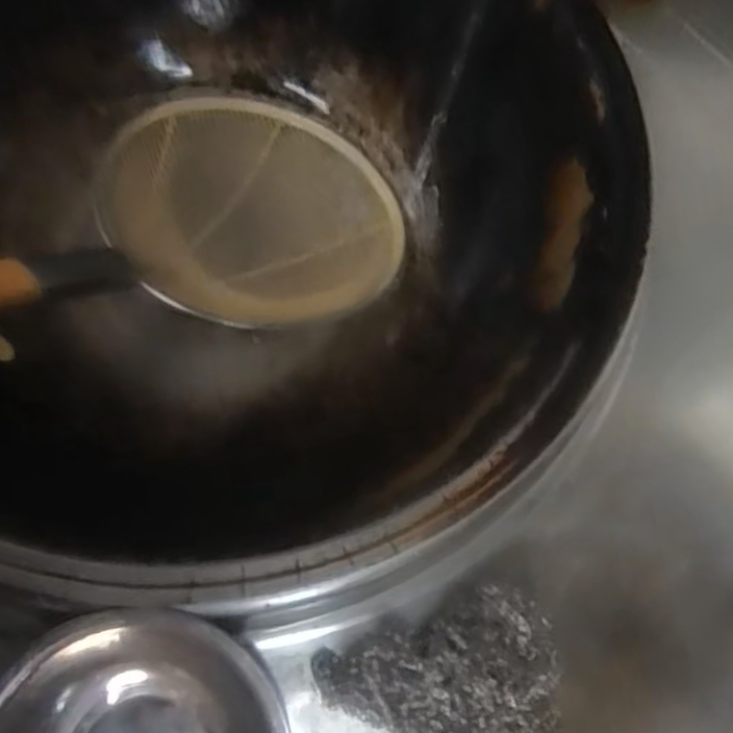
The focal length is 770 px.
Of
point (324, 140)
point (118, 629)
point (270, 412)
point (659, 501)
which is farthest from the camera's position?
point (324, 140)

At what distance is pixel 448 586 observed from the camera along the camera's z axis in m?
0.55

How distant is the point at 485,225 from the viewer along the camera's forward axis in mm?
750

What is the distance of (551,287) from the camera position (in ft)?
2.15

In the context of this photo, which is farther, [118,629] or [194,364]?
[194,364]

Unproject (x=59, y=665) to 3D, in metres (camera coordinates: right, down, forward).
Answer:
(-0.191, 0.186, 0.457)

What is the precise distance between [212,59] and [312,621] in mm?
615

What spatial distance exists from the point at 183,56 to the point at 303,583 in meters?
0.61

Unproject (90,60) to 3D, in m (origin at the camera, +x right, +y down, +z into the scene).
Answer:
(-0.288, -0.314, 0.808)

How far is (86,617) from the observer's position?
46.2 cm

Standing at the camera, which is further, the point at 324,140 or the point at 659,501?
the point at 324,140

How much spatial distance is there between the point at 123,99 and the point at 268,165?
18.0cm

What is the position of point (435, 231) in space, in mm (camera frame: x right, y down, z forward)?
(69, -135, 795)

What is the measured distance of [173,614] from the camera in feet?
1.54

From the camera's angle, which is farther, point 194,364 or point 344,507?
point 194,364

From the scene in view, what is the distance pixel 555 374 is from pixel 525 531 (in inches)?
4.69

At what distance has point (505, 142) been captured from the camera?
2.504 feet

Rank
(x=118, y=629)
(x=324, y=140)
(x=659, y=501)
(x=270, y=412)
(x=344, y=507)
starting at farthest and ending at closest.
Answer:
1. (x=324, y=140)
2. (x=270, y=412)
3. (x=659, y=501)
4. (x=344, y=507)
5. (x=118, y=629)

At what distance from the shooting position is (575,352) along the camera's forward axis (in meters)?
0.58

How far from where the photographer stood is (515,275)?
0.70 metres

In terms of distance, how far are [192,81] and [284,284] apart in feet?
0.88

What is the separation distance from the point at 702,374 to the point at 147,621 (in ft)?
1.77

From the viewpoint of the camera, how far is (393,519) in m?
0.52
